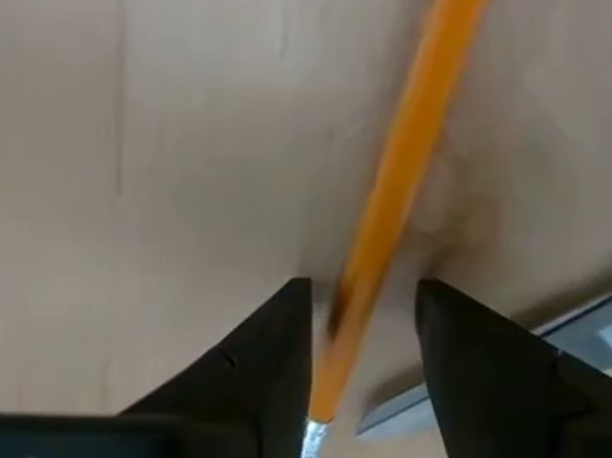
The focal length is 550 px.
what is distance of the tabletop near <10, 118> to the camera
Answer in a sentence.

The tabletop near <10, 118> sits about 0.101 m away.

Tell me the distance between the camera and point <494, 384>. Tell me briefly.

Somewhere near 0.071 m.

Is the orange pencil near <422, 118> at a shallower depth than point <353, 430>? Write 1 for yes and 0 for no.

1

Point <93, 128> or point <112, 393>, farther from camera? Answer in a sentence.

Point <112, 393> is more distant.

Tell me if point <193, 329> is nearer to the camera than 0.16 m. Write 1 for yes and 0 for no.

1

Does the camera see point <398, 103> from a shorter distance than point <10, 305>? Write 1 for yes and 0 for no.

1

